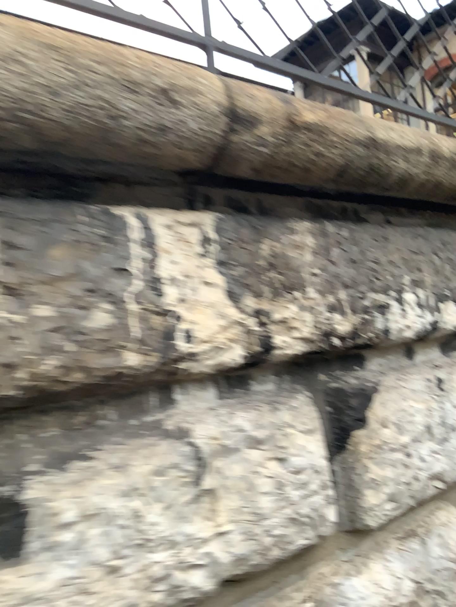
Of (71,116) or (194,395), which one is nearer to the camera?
(71,116)

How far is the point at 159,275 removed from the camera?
0.96m

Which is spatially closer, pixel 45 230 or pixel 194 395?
pixel 45 230

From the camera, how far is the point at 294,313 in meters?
1.15

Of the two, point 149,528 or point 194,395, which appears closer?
point 149,528

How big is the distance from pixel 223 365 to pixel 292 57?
895 millimetres

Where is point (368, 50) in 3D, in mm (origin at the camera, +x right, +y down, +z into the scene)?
(449, -787, 1612)

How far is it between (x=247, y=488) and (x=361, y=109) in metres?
1.11

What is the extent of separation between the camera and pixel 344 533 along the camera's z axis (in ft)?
4.18

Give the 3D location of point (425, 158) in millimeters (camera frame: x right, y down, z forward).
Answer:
(527, -368, 1349)

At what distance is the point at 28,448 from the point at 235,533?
42cm

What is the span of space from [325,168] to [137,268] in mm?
520

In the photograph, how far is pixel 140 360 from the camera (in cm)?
91

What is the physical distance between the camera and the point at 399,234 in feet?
4.81

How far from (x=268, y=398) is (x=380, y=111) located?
968 millimetres

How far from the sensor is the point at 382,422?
4.29ft

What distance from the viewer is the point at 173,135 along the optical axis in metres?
0.90

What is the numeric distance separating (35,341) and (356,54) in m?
1.33

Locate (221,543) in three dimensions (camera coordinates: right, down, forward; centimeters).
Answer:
(-1, 46, 94)

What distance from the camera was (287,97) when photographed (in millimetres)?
1098

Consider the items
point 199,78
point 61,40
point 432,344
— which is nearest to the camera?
point 61,40

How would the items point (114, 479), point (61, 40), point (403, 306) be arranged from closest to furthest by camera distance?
point (61, 40) → point (114, 479) → point (403, 306)

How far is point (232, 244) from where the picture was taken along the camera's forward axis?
1080mm
